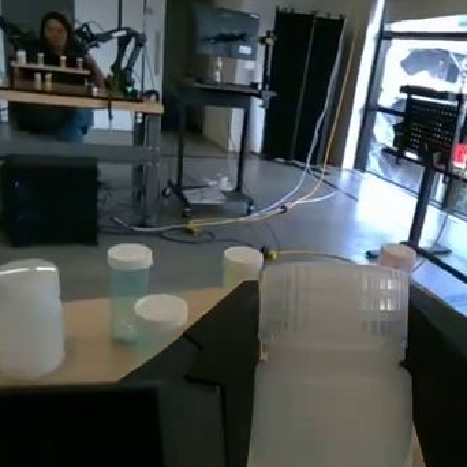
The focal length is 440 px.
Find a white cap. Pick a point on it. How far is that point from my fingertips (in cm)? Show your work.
Where the fingertips would meet: at (337, 308), depth ≈ 11.0 cm
White cap: at (130, 256), depth ≈ 27.5 cm
Ahead = object depth − fingertip depth = 27.5 − 11.0 = 16.5 cm
Right of the fingertips ≈ -11.3 cm
Down from the fingertips ≈ -0.3 cm
Distance = √(ahead² + right² + down²) = √(16.5² + (-11.3)² + (-0.3)²) = 20.0 cm
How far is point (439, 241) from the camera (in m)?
3.548
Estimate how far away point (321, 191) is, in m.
4.594
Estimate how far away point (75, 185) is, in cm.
272.9
